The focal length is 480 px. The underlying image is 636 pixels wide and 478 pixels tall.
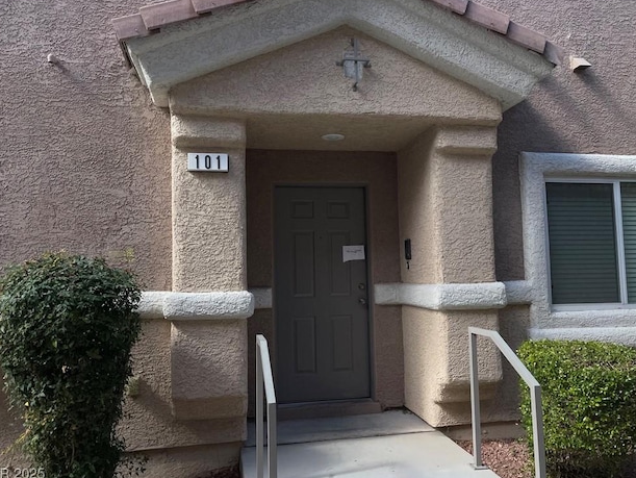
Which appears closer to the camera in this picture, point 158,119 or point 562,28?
point 158,119

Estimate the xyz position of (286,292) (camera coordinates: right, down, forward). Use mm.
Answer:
(-310, 526, 4755)

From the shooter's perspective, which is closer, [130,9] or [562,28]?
[130,9]

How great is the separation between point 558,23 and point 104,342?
5158 mm

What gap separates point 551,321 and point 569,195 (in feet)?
4.23

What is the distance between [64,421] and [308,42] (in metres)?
3.25

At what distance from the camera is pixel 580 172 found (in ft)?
15.6

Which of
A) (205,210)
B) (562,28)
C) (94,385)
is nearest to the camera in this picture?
(94,385)

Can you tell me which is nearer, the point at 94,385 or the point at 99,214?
the point at 94,385

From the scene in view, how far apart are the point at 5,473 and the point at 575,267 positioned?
17.4 ft

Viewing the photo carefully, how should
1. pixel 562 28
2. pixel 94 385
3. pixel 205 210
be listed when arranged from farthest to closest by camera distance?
pixel 562 28 > pixel 205 210 > pixel 94 385

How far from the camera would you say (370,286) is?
15.9 ft

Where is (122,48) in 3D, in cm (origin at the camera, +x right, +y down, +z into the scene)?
(-151, -147, 368)

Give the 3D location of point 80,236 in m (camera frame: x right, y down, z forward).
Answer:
(-1.93, -0.02, 3.87)

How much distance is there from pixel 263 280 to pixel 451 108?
2265mm

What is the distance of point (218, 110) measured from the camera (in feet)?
12.2

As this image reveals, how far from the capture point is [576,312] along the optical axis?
4652mm

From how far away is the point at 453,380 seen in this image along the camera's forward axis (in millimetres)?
4051

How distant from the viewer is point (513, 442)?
4379 millimetres

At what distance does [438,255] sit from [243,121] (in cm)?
198

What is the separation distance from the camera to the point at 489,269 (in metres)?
4.19

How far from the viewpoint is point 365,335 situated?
4.86 metres

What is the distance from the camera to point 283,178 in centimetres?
470
